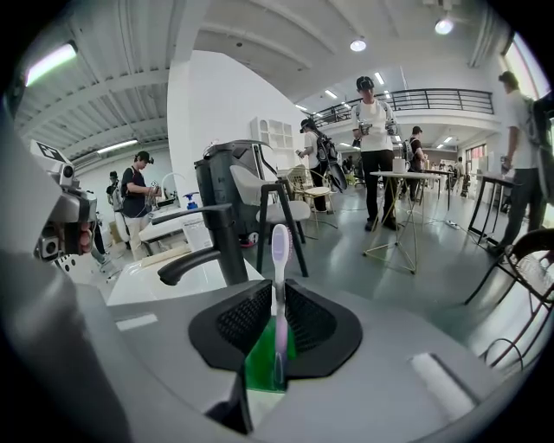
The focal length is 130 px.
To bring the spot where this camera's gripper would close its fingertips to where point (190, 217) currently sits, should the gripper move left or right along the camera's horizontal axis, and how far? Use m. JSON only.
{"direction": "left", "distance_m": 0.227}

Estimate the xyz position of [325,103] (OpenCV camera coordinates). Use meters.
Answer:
(2.475, -5.967, 5.337)

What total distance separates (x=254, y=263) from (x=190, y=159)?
49.60 inches

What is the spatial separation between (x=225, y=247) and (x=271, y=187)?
1.744ft

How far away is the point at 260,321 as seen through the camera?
3.31 inches

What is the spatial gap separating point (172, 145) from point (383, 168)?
7.197 ft

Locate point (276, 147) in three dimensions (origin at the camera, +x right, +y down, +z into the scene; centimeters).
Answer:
(-2.2, -146.8, 255.5)

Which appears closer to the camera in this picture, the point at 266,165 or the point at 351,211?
the point at 266,165

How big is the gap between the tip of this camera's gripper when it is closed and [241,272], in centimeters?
10.4

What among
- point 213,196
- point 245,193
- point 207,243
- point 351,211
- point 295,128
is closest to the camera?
point 207,243

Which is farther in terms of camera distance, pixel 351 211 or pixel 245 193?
pixel 351 211

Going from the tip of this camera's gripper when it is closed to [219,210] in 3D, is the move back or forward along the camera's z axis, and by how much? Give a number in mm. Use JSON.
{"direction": "forward", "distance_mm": 55}

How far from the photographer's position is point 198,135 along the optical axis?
1729 millimetres

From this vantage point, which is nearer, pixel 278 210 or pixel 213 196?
pixel 278 210

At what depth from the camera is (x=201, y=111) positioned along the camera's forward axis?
165.2 cm

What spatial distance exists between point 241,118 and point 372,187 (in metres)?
2.515

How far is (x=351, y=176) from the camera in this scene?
4550 millimetres

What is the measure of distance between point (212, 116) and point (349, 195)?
3315mm

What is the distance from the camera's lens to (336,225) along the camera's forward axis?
1548mm

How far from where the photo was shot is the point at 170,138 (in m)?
1.032

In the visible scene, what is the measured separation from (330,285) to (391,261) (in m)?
0.561

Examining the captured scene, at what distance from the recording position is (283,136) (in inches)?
101.67

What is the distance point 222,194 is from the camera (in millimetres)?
1220

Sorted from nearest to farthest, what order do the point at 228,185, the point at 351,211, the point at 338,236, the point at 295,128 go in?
the point at 228,185
the point at 338,236
the point at 351,211
the point at 295,128

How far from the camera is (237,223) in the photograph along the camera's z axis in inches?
48.47

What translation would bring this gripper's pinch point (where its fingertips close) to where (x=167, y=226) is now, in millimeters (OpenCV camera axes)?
(-677, 2, 567)

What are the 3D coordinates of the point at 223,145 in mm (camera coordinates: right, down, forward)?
(-479, -640, 1036)
